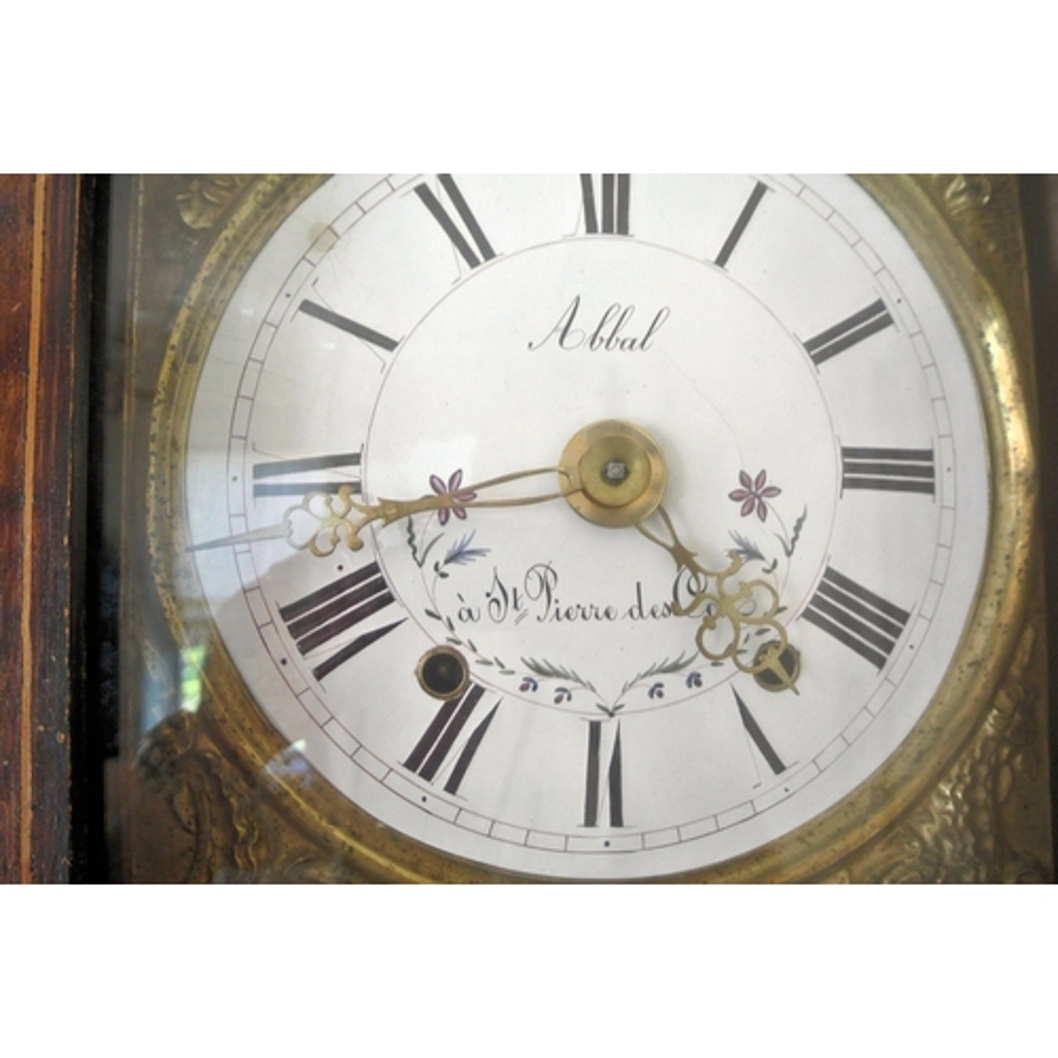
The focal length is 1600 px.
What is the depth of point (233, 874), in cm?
45.7
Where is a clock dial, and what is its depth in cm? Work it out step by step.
Pixel: (551, 555)
Opposite edges: (189, 479), (982, 530)
Size in the image = √((982 − 189)² + (530 − 479)²) = 795 px
True size ≈ 22.9 cm
Depth = focal length × true size / size in the image = 1600 × 22.9 / 795 = 46.1 cm
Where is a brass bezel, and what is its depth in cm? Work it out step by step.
Pixel: (815, 836)
Opposite edges: (161, 589), (1031, 551)
Size in the image = √((1031 − 161)² + (589 − 551)²) = 871 px
True size ≈ 25.2 cm
Depth = focal length × true size / size in the image = 1600 × 25.2 / 871 = 46.3 cm
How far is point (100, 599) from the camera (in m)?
0.450
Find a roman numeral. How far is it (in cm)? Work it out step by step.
Pixel: (339, 616)
Opposite edges: (297, 646), (386, 585)
Size in the image = √((386 − 297)² + (646 − 585)²) = 108 px
True size ≈ 3.1 cm
Depth = focal length × true size / size in the image = 1600 × 3.1 / 108 = 45.9 cm
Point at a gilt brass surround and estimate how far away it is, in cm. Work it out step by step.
Pixel: (847, 836)
Opposite edges: (130, 608), (1037, 602)
Size in the image = √((1037 − 130)² + (608 − 602)²) = 907 px
True size ≈ 26.3 cm
Depth = focal length × true size / size in the image = 1600 × 26.3 / 907 = 46.4 cm
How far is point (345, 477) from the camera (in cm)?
45.9
